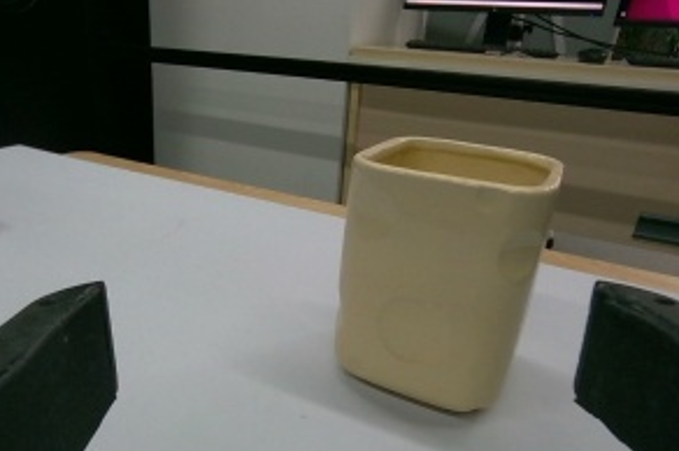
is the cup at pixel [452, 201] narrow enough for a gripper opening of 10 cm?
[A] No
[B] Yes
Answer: B
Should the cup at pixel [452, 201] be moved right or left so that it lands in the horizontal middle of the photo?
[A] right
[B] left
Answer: B
